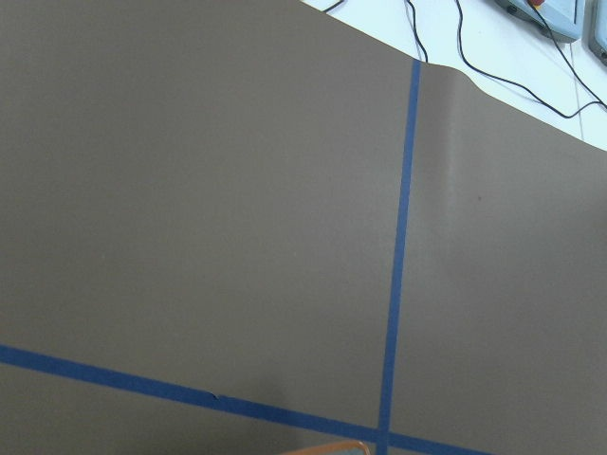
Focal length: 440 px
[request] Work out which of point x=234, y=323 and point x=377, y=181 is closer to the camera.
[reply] point x=234, y=323
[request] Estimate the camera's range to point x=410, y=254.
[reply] Roughly 0.41 m.
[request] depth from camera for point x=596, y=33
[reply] Roughly 0.87 m.
